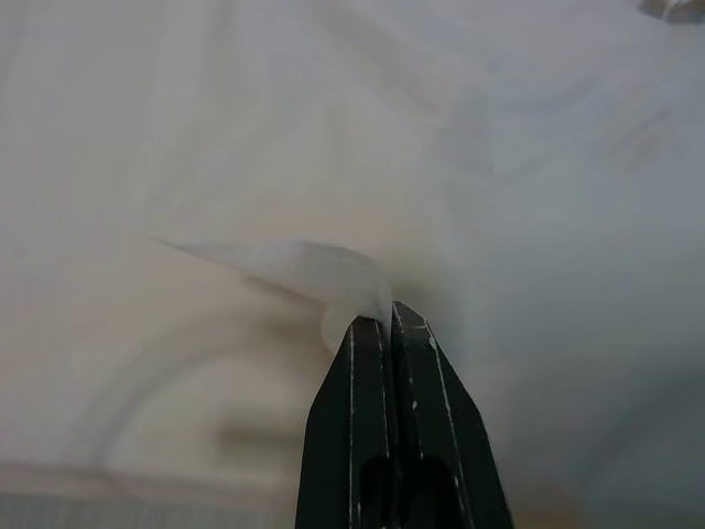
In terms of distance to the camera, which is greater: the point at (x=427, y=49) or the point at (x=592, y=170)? the point at (x=427, y=49)
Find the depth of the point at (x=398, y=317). ~9.1 centimetres
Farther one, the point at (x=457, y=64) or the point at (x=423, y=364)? the point at (x=457, y=64)
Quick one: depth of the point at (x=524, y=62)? ~19.5 centimetres
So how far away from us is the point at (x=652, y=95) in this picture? ~17.6 centimetres
